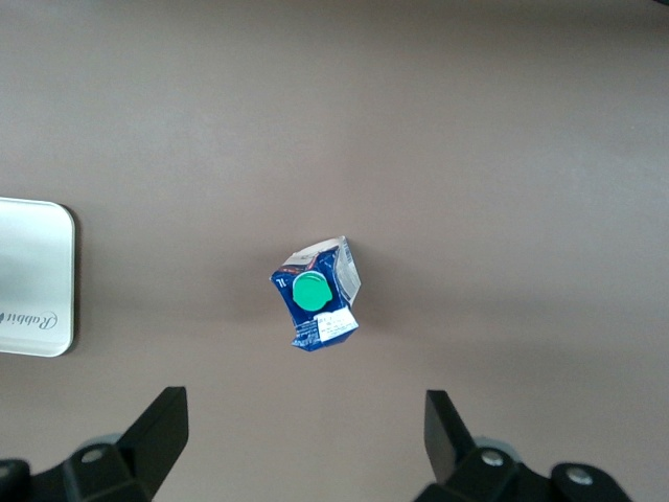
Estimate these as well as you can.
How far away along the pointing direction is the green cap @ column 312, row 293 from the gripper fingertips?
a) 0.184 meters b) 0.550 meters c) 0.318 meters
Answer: a
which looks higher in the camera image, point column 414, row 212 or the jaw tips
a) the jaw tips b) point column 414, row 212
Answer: b
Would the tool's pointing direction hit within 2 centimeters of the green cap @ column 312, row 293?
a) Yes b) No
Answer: a
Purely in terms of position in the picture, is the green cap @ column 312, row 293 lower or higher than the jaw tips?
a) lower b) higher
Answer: b
